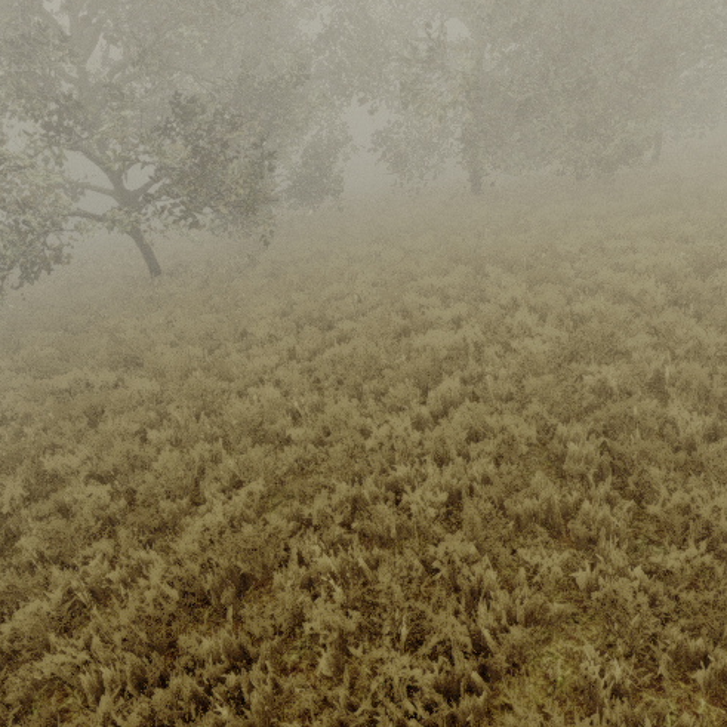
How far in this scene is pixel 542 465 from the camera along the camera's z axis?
5.36m

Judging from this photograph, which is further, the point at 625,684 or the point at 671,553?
the point at 671,553

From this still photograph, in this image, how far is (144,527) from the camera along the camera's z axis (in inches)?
202

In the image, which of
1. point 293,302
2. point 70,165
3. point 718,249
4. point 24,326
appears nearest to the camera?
point 718,249

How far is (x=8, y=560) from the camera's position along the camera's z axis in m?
5.16

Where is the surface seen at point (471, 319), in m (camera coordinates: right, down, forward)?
(1.88, -0.78, 8.32)

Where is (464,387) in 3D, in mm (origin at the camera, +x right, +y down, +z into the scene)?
(1391, 328, 6613)

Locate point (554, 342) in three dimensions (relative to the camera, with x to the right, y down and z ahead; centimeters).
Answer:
(284, -31, 714)

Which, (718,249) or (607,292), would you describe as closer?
(607,292)

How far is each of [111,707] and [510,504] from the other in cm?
347

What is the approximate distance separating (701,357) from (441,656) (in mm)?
5254

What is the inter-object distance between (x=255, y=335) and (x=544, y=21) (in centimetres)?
1337

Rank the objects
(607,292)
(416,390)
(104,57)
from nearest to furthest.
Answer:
(416,390), (607,292), (104,57)

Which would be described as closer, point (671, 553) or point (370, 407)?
point (671, 553)

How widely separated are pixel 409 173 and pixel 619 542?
77.3 feet

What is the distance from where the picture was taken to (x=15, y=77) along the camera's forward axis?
1170 centimetres

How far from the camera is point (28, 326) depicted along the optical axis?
45.6 ft

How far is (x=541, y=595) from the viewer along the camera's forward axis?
11.7 feet

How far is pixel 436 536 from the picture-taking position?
13.9 feet

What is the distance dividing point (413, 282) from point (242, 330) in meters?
4.17

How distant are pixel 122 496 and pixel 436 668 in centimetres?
475

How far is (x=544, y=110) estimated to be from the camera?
16.5m

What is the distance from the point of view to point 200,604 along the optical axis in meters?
4.44
